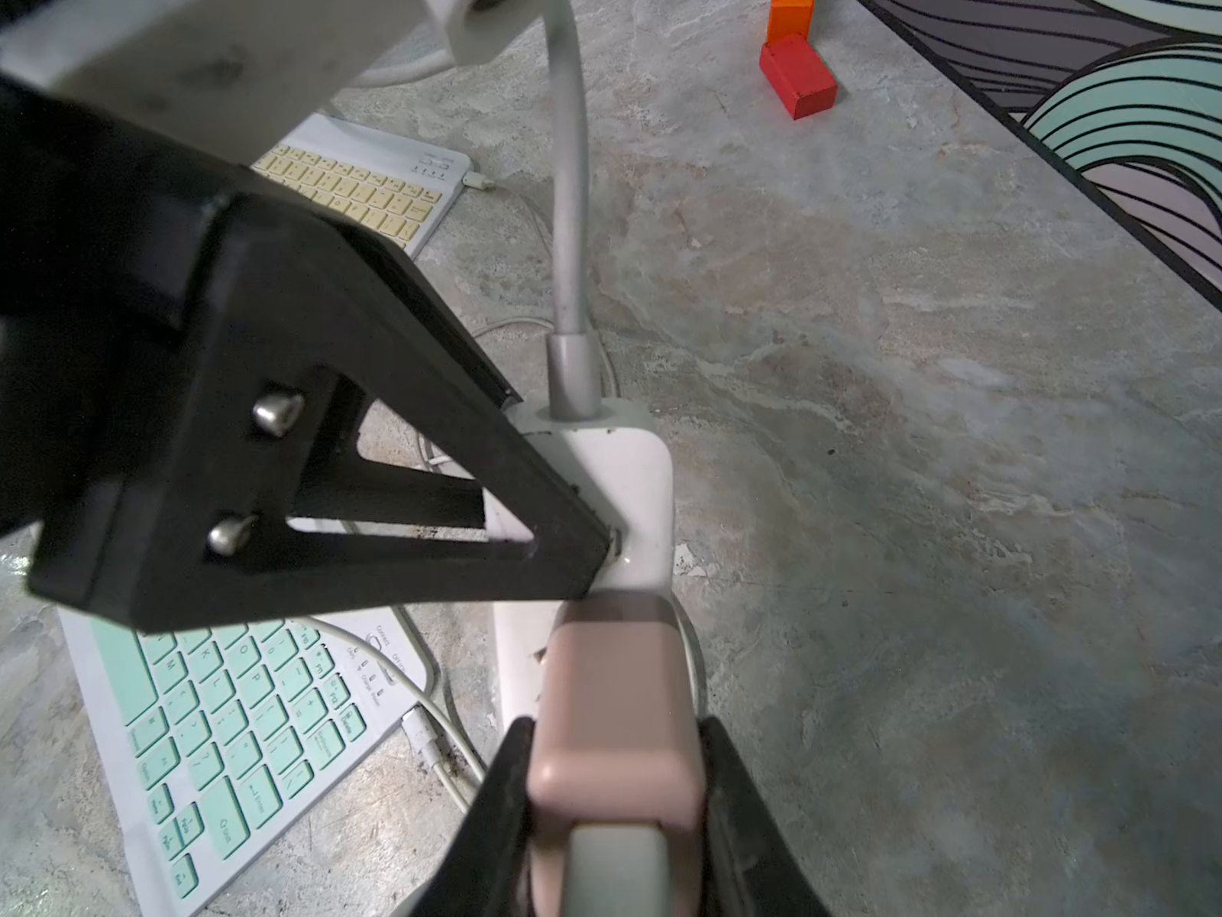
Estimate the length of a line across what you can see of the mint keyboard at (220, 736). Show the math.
Actual span: about 15.3 cm
Edge pixels: (106, 768), (398, 687)
Span in the image = sqrt((398 - 106)^2 + (768 - 687)^2) = 303 px
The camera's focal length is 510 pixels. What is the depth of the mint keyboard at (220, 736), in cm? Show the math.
Distance from the camera = focal length * actual span / span in the image = 510 * 15.3 / 303 = 25.8 cm
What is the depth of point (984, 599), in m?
0.231
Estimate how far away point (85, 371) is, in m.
0.069
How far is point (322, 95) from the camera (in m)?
0.091
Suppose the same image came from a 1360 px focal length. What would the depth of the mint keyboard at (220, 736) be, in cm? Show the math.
Distance from the camera = focal length * actual span / span in the image = 1360 * 15.3 / 303 = 68.7 cm
